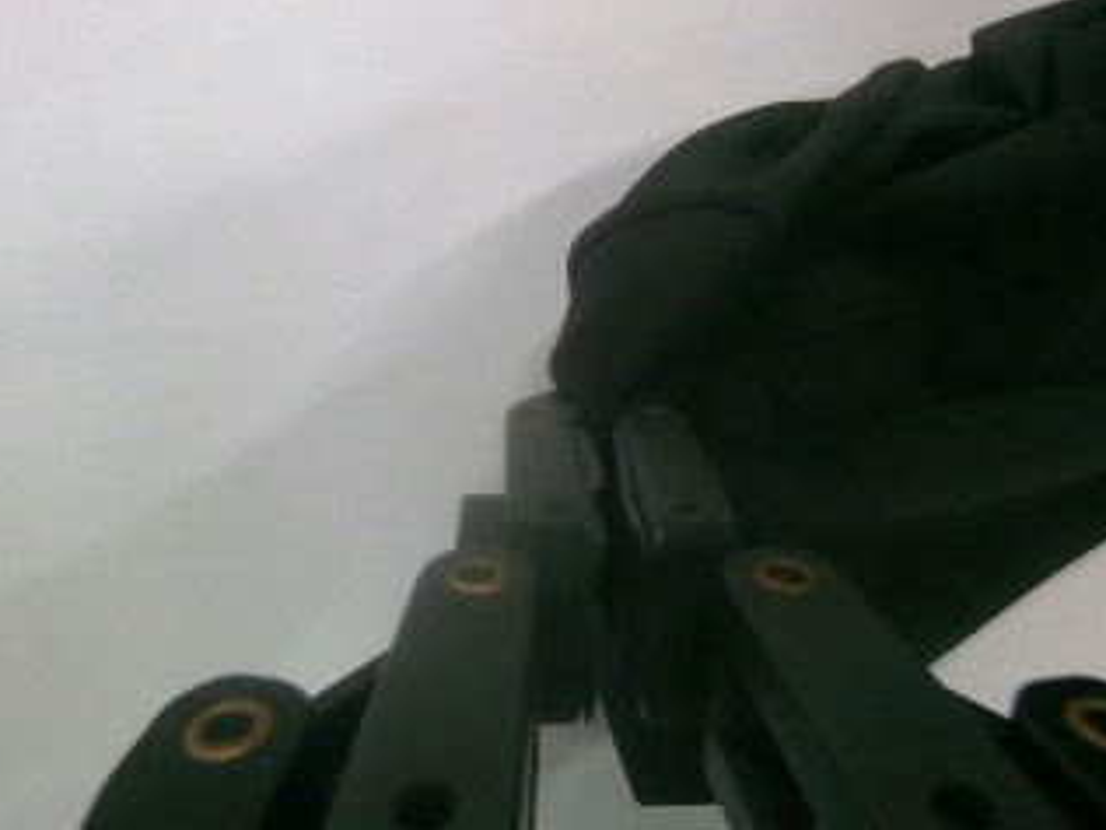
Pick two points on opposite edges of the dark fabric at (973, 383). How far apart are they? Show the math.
True span ≈ 11.8 cm
Edge pixels: (866, 77), (1041, 576)
Span in pixels = √((1041 − 866)² + (576 − 77)²) = 529 px
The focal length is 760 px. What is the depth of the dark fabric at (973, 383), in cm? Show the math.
Distance from the camera = focal length × true span ÷ span in pixels = 760 × 11.8 ÷ 529 = 17.0 cm
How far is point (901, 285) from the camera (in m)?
0.169
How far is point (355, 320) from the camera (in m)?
0.170
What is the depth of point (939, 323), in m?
0.170
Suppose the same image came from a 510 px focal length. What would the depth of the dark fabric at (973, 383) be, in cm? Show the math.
Distance from the camera = focal length × true span ÷ span in pixels = 510 × 11.8 ÷ 529 = 11.4 cm
